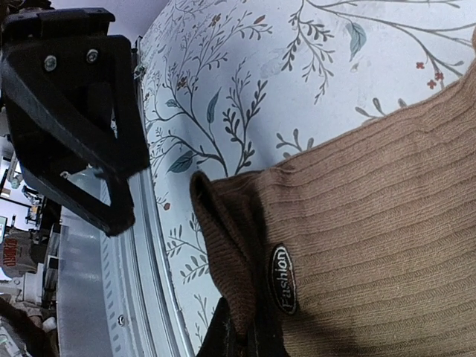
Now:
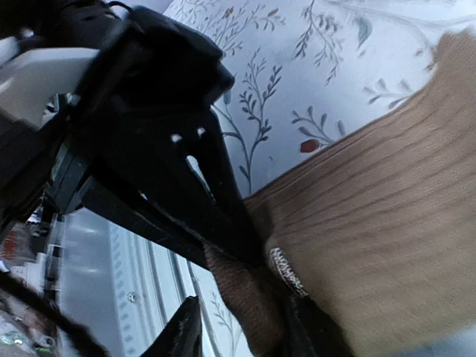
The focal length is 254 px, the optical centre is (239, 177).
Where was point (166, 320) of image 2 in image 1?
[153, 344]
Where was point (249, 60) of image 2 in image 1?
[233, 73]
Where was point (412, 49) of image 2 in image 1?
[411, 61]
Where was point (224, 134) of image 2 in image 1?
[207, 156]
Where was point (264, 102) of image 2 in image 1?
[247, 122]
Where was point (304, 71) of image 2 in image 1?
[290, 86]
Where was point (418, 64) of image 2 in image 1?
[418, 79]
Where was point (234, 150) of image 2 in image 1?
[216, 175]
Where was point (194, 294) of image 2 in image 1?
[179, 323]
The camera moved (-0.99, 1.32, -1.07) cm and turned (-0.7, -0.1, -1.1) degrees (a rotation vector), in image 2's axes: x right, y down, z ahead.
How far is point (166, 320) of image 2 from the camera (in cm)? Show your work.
In image 1: (153, 344)
Lens distortion: too large to triangulate
Depth by eye ~ 15.4 cm
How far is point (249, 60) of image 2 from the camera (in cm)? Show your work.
In image 1: (233, 73)
Lens distortion: too large to triangulate
Depth by eye ~ 17.7 cm
